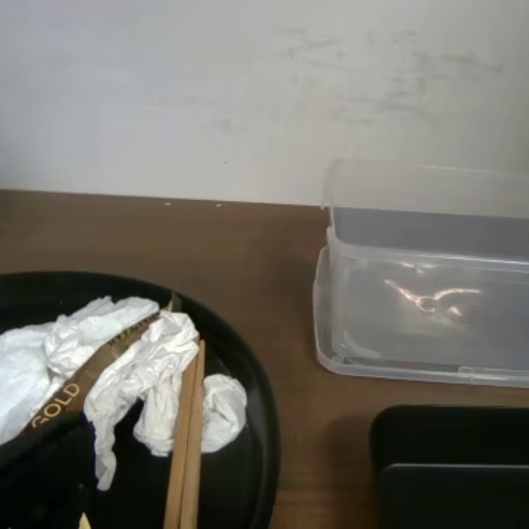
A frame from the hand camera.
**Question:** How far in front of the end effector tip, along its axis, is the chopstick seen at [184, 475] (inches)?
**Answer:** approx. 4.3 inches

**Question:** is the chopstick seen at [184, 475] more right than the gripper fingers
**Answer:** no

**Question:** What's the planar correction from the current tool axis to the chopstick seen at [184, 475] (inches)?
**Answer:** left 2.8 inches, down 5.3 inches

